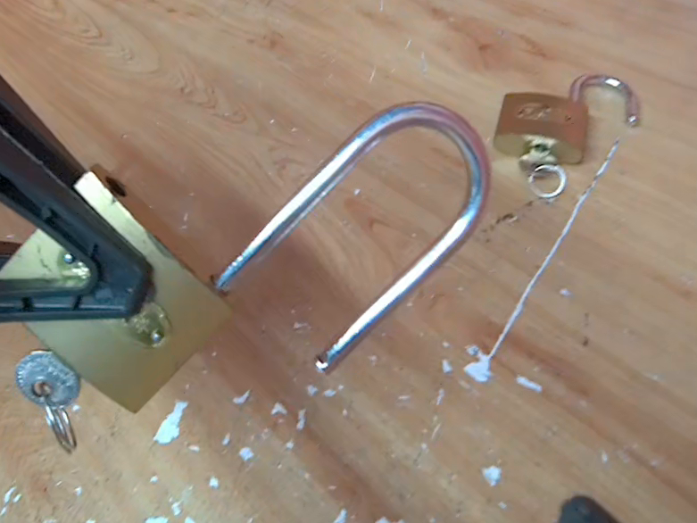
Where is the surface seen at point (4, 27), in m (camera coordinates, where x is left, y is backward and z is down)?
(0.322, -0.502, -0.204)

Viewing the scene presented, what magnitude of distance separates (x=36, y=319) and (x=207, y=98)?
0.292 metres

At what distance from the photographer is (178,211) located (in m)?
0.352

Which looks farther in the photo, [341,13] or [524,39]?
[341,13]

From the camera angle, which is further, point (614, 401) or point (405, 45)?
point (405, 45)

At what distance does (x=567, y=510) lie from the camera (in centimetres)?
10.3

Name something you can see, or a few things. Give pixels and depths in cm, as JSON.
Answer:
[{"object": "long-shackle padlock", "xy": [161, 360], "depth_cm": 17.7}]

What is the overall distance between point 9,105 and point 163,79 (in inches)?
11.59

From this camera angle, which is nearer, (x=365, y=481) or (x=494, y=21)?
(x=365, y=481)

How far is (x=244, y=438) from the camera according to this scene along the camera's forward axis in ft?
0.881

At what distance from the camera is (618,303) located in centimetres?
30.8

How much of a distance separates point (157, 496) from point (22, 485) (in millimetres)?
61

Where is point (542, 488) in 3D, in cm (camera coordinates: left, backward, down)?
(-7.2, -25.7, 8.0)

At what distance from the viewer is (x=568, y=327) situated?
0.301 m

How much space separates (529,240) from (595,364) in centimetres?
7.0

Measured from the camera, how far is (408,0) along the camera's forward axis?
491 mm

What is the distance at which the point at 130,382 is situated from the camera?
0.177 meters

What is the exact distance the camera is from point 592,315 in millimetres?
304
